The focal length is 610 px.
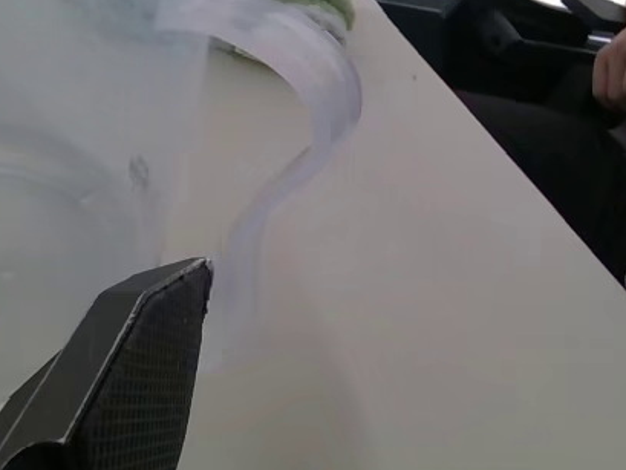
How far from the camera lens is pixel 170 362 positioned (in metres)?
0.077

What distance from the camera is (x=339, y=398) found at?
0.479 feet

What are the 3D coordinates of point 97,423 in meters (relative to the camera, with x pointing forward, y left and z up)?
(0.060, 0.021, -0.019)

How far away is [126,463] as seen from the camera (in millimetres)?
65

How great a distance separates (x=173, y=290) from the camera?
7.9 cm

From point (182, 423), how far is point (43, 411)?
0.085 feet

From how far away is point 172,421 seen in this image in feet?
0.254

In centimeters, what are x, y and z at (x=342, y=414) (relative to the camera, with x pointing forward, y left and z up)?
(14.3, -0.7, -4.2)

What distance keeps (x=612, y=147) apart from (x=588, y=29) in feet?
0.714

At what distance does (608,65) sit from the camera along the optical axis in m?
0.636

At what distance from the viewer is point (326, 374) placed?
0.491ft

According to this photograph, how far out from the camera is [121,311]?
7.1 cm

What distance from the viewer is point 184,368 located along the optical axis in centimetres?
8.3

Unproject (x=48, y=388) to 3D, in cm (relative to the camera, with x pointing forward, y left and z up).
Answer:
(6.2, 2.7, -1.6)
